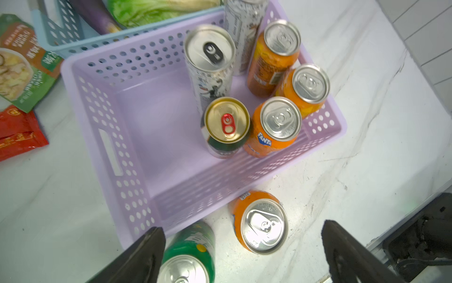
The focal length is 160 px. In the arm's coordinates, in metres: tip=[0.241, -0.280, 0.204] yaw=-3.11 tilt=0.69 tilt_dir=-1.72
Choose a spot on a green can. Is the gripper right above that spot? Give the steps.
Green can: pixel (187, 262)
Spot straight below the gripper: (219, 203)
Error right in the picture ≈ -0.034 m
Error up in the picture ≈ -0.047 m
Picture right, in the arm's axes = (cos(yaw), sin(yaw)) = (cos(-3.11), sin(-3.11)) = (-1.000, -0.032)
Picture up, in the arm's axes = (-sin(yaw), cos(yaw)) = (0.032, -1.000)
Move = error right × picture right + error up × picture up = -0.034 × (-1.000, -0.032) + (-0.047) × (0.032, -1.000) = (0.032, 0.048) m
Goal = tip + move = (0.241, -0.280) + (0.032, 0.048) = (0.273, -0.232) m
Length of the move = √(0.032² + 0.048²) = 0.058 m
Lined up (within 0.02 m)? 0.058 ≥ 0.02, so no
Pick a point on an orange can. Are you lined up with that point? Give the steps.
Orange can: pixel (276, 51)
Spot straight below the gripper: (219, 203)
Error right in the picture ≈ 0.072 m
Error up in the picture ≈ 0.183 m
Picture right, in the arm's axes = (cos(yaw), sin(yaw)) = (cos(-3.11), sin(-3.11)) = (-1.000, -0.032)
Picture up, in the arm's axes = (-sin(yaw), cos(yaw)) = (0.032, -1.000)
Move = error right × picture right + error up × picture up = 0.072 × (-1.000, -0.032) + 0.183 × (0.032, -1.000) = (-0.066, -0.185) m
Goal = tip + move = (0.241, -0.280) + (-0.066, -0.185) = (0.175, -0.465) m
Length of the move = √((-0.066)² + (-0.185)²) = 0.196 m
Lined up (within 0.02 m)? 0.196 ≥ 0.02, so no
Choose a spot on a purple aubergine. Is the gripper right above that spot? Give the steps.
Purple aubergine: pixel (91, 10)
Spot straight below the gripper: (219, 203)
Error right in the picture ≈ -0.196 m
Error up in the picture ≈ 0.263 m
Picture right, in the arm's axes = (cos(yaw), sin(yaw)) = (cos(-3.11), sin(-3.11)) = (-1.000, -0.032)
Picture up, in the arm's axes = (-sin(yaw), cos(yaw)) = (0.032, -1.000)
Move = error right × picture right + error up × picture up = -0.196 × (-1.000, -0.032) + 0.263 × (0.032, -1.000) = (0.204, -0.257) m
Goal = tip + move = (0.241, -0.280) + (0.204, -0.257) = (0.445, -0.537) m
Length of the move = √(0.204² + (-0.257)²) = 0.328 m
Lined up (within 0.02 m)? 0.328 ≥ 0.02, so no
